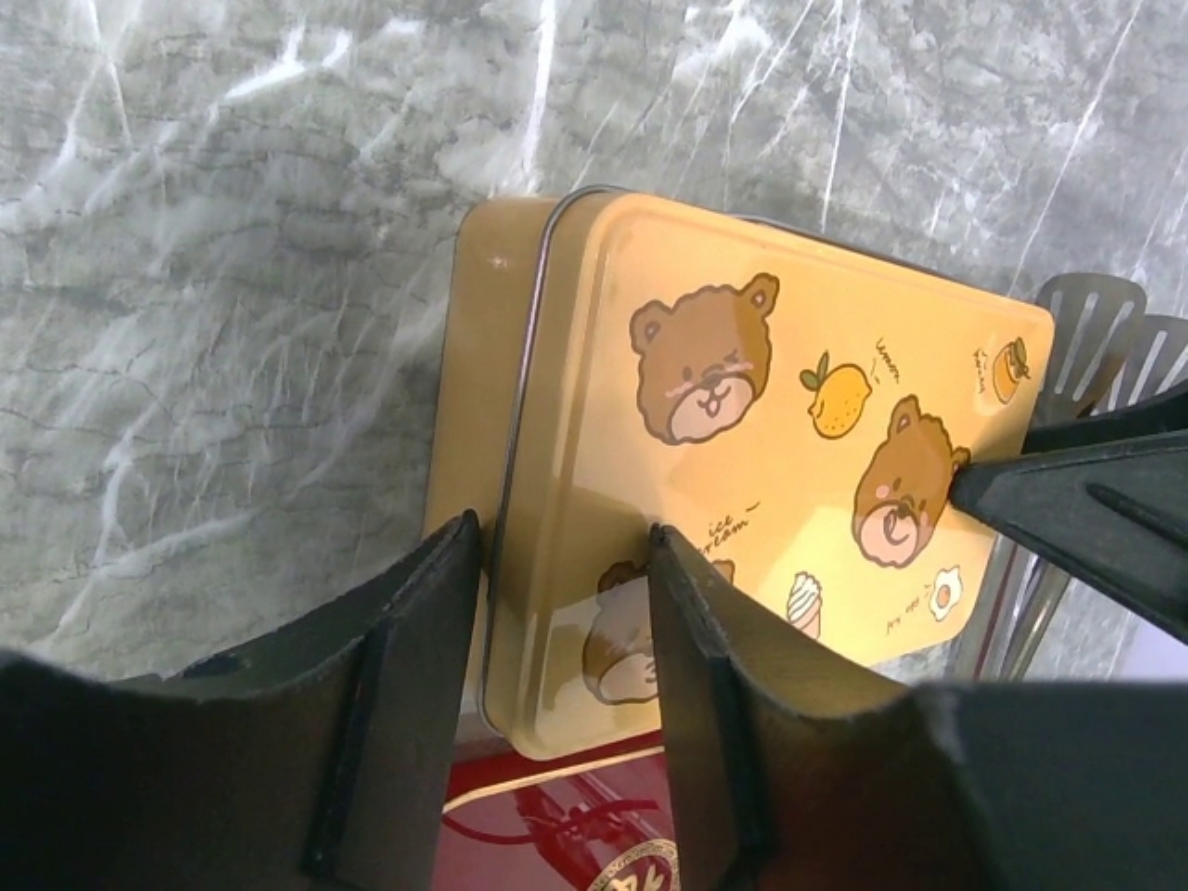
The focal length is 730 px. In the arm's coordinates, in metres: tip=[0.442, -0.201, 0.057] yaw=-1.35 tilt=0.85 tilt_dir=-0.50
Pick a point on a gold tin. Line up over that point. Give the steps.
Gold tin: at (761, 388)
Going straight down, the gripper lands at: (562, 536)
Gap right in the picture ~ 0.043 m
Gap up in the picture ~ 0.028 m
Picture right, in the arm's axes = (cos(yaw), sin(yaw)) = (cos(-1.35), sin(-1.35)) = (0.219, -0.976)
Picture up, in the arm's axes = (-sin(yaw), cos(yaw)) = (0.976, 0.219)
Move = gap right * picture right + gap up * picture up = 0.043 * (0.219, -0.976) + 0.028 * (0.976, 0.219) = (0.037, -0.036) m
Goal = tip + move = (0.442, -0.201) + (0.037, -0.036) = (0.479, -0.237) m
Distance to move = sqrt(0.037**2 + (-0.036)**2) = 0.052 m
Lined up before moving (within 0.02 m)? 0.052 >= 0.02, so no
